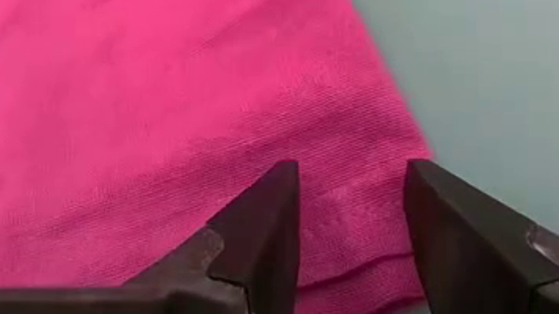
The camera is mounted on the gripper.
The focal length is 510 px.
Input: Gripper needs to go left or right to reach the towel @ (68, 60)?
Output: Going by the photo, left.
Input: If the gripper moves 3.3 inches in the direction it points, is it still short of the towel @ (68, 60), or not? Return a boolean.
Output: False
